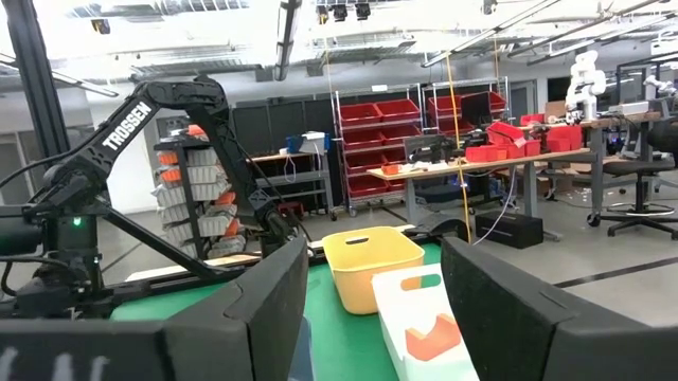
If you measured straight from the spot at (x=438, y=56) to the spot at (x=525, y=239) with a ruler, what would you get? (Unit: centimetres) 318.9 centimetres
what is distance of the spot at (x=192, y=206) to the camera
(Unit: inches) 98.1 inches
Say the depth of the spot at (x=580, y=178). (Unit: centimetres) 343.1 centimetres
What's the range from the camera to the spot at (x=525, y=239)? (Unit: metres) 2.748 metres
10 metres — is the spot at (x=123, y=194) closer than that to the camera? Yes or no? yes
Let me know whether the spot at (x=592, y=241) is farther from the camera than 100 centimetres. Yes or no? yes
